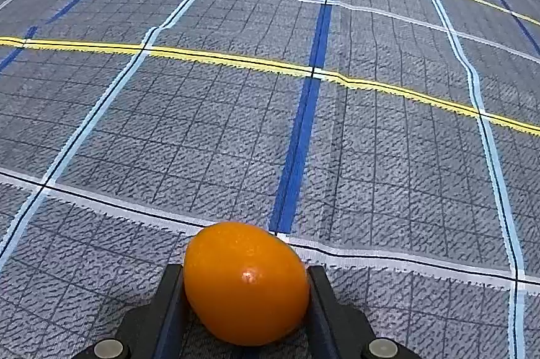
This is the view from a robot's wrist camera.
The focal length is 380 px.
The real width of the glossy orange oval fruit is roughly 0.034 metres.
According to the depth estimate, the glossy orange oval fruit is 0.097 metres from the camera.
